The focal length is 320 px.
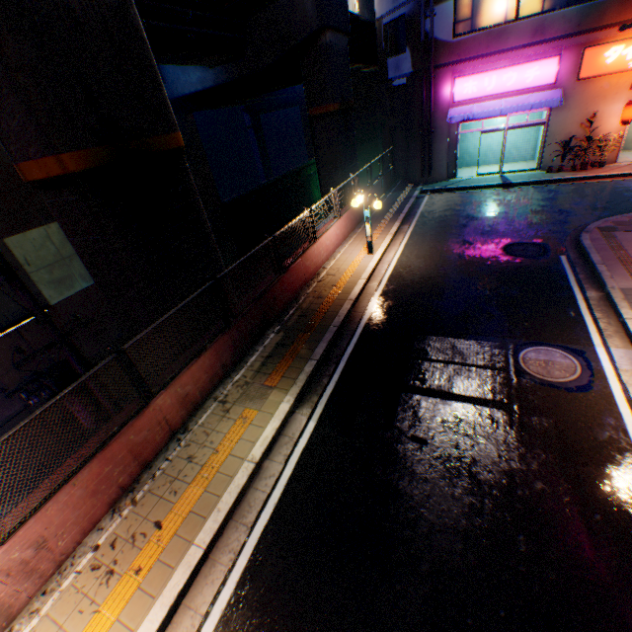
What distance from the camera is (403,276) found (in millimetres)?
10758

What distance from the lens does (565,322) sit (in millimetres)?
7453

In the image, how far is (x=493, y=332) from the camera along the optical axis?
7613mm

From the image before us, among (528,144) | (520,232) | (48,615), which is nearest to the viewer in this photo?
(48,615)

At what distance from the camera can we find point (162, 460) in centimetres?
593

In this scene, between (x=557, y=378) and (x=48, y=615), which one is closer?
(x=48, y=615)

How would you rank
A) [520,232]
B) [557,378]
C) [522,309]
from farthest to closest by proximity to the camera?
[520,232] > [522,309] > [557,378]

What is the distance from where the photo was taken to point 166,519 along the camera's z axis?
4996 mm

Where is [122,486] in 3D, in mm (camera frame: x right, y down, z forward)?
(-3322, 2931, 5438)

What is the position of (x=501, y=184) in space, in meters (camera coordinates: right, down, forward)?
(9.96, -7.09, 17.00)

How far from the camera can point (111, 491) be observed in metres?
5.25

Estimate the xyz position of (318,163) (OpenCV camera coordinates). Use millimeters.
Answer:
(137, -8479, 17562)

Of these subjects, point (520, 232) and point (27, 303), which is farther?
point (520, 232)

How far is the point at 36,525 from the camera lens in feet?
14.2

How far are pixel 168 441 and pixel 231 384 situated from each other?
1.73 meters

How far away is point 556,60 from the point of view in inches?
587

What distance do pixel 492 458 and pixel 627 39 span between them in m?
19.9

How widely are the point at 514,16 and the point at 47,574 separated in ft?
79.4

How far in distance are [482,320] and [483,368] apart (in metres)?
1.81

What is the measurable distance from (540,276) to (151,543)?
36.5 feet

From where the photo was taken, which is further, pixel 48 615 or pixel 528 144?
pixel 528 144

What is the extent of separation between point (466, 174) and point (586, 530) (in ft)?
67.8

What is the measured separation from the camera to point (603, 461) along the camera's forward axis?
478 cm
